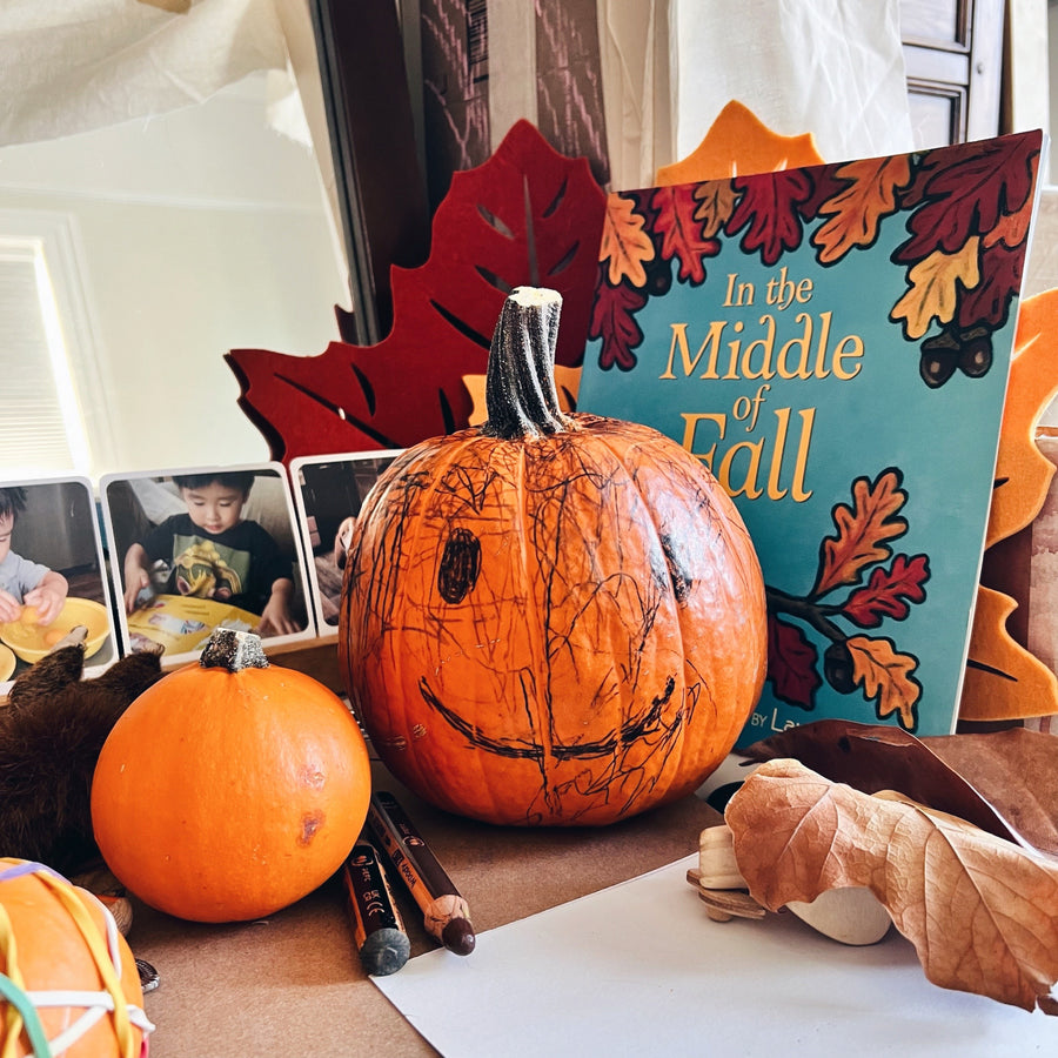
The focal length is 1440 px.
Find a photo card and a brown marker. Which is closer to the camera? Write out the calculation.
Photo card: pixel (206, 557), depth ≈ 62.7 cm
Brown marker: pixel (422, 875), depth ≈ 50.2 cm
Compare the depths: 50.2 < 62.7
Closer: brown marker
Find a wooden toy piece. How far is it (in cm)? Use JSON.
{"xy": [816, 913], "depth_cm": 47.5}
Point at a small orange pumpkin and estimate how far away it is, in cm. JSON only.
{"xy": [550, 608], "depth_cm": 51.8}
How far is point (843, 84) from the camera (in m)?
0.663
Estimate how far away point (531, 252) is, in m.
0.742
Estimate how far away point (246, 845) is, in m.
0.479
